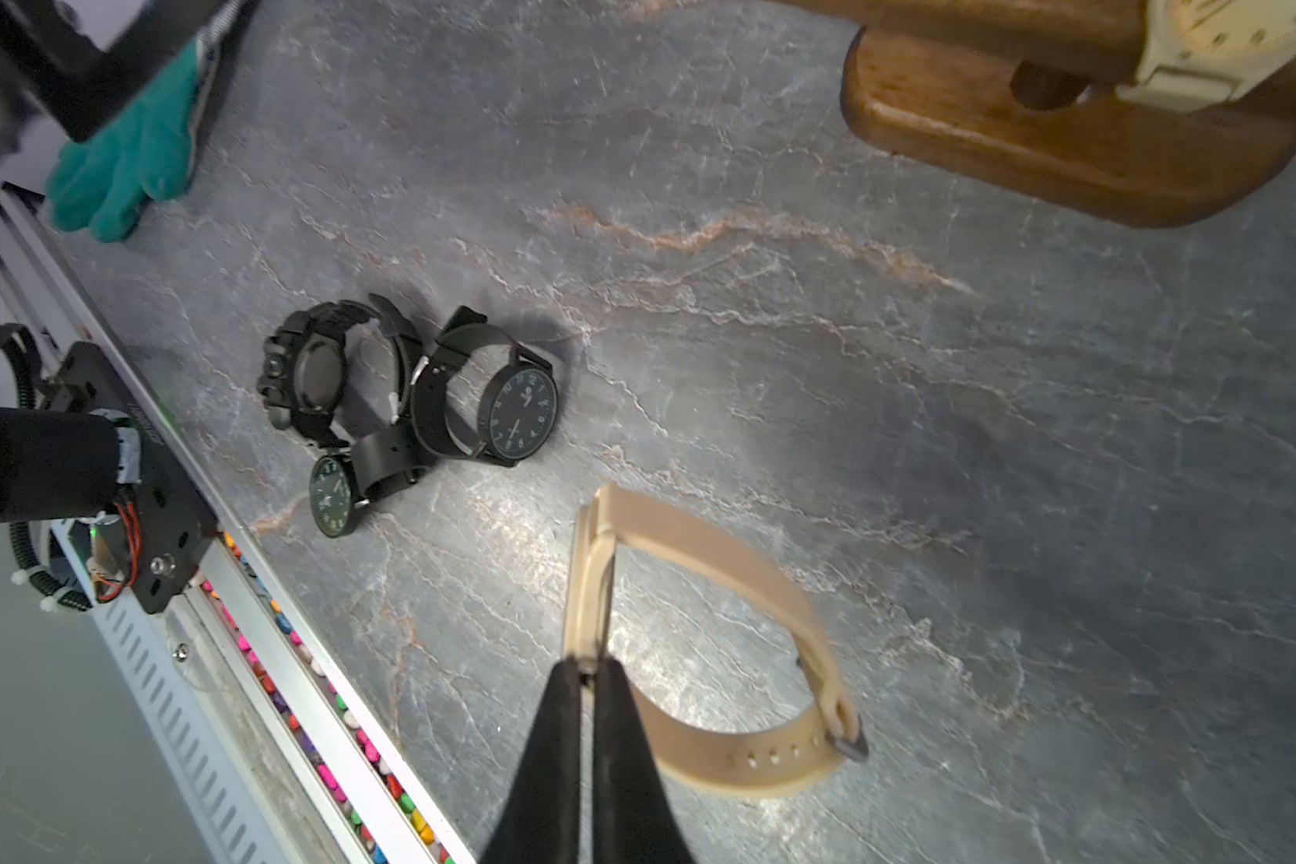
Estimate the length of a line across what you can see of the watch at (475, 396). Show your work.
Physical size ≈ 7.0 cm
Edge pixels: (423, 359), (542, 444)
Size in pixels = √((542 - 423)² + (444 - 359)²) = 146 px
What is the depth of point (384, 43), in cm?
31.0
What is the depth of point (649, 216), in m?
0.237
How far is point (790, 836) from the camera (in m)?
0.190
